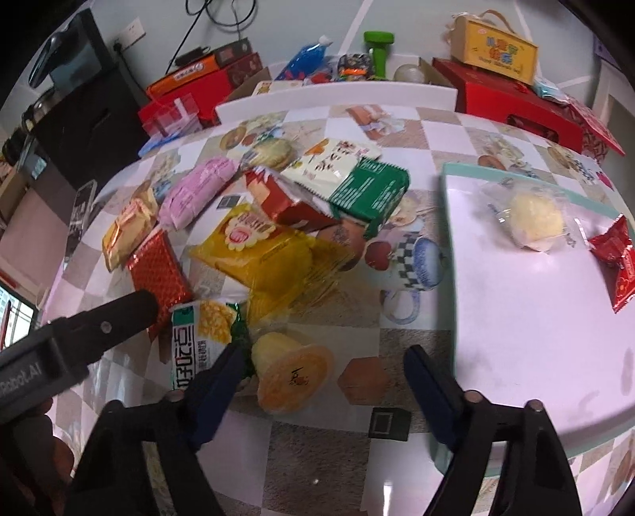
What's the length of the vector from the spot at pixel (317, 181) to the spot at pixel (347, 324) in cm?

~12.8 centimeters

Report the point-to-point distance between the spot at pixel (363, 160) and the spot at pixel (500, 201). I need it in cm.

~12.1 centimeters

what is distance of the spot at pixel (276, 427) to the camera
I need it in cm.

~12.9 centimeters

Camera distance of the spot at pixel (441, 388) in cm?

~7.3 centimeters

